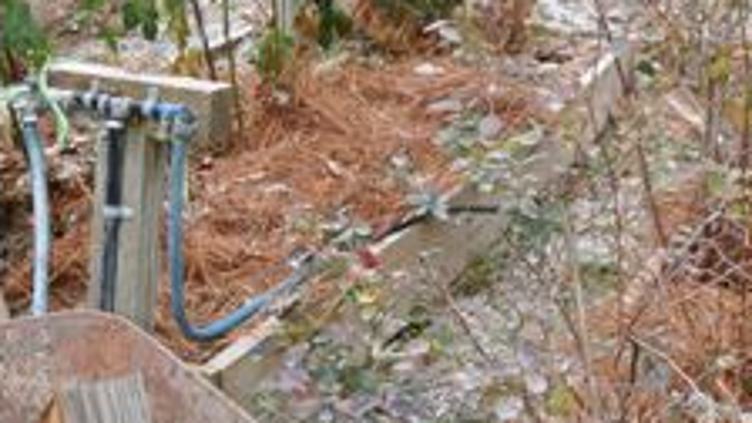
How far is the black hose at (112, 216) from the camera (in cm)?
266.4
